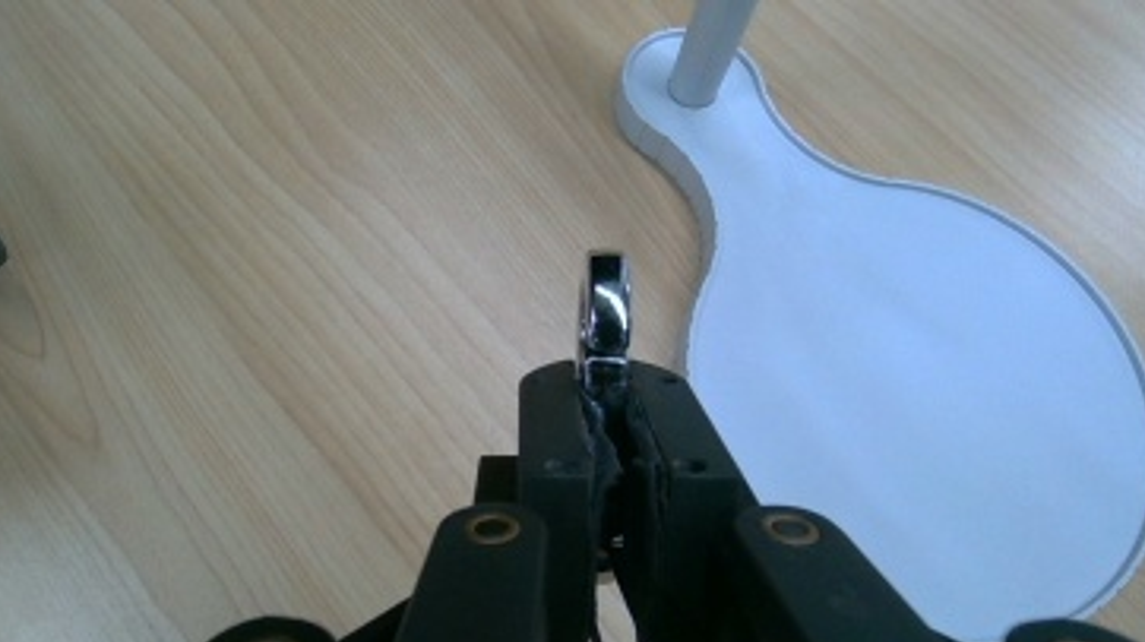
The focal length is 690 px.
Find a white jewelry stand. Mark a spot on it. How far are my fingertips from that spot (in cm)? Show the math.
Where the fingertips would meet: pixel (594, 419), depth ≈ 11.2 cm
White jewelry stand: pixel (915, 365), depth ≈ 24.2 cm
Ahead = object depth - fingertip depth = 24.2 - 11.2 = 13.0 cm
Right of the fingertips ≈ 12.4 cm
Down from the fingertips ≈ -1.1 cm
Total distance = sqrt(ahead^2 + right^2 + down^2) = sqrt(13.0^2 + 12.4^2 + (-1.1)^2) = 18.0 cm
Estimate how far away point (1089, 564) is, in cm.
22.2
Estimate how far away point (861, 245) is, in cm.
25.7
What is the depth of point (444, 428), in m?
0.24
